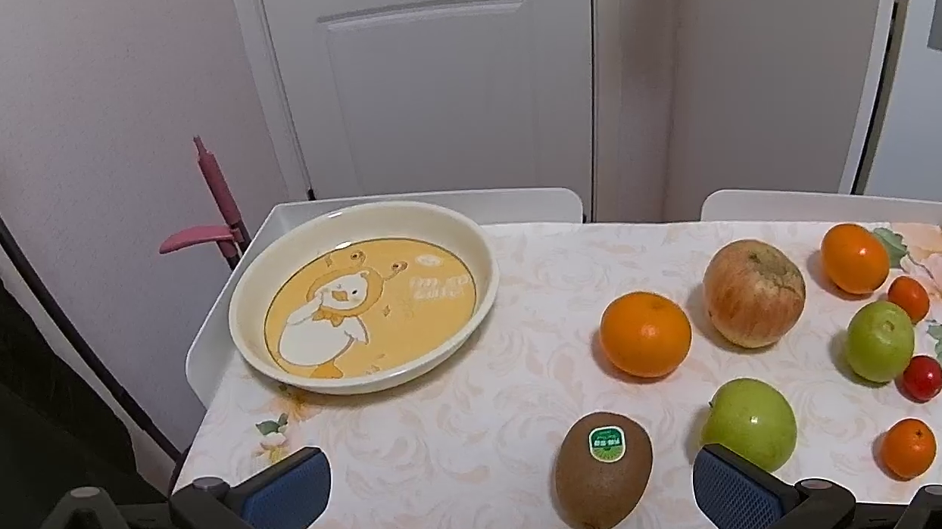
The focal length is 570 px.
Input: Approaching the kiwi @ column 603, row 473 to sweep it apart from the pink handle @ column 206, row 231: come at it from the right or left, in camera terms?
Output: Left.
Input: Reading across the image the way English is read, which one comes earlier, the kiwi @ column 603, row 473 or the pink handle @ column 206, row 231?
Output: The pink handle.
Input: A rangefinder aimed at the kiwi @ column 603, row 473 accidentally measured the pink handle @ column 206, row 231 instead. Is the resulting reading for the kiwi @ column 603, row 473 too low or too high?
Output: Too high.
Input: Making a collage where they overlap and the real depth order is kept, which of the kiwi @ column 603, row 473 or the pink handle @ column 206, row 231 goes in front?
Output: The kiwi.
